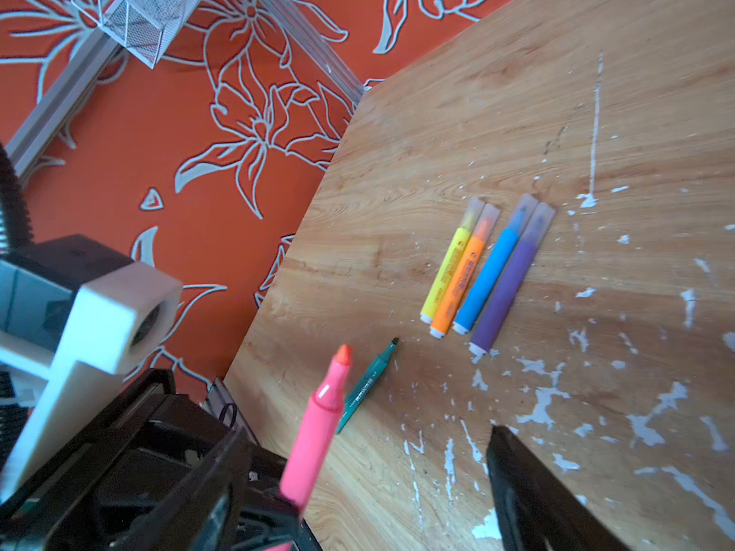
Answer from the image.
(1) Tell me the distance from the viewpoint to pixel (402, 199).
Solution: ~17.4 in
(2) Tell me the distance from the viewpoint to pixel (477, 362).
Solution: ~10.2 in
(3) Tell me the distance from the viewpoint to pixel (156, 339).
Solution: ~5.1 in
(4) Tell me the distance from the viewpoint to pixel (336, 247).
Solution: ~20.7 in
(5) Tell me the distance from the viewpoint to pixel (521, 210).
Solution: ~11.0 in
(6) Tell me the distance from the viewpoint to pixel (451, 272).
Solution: ~12.1 in
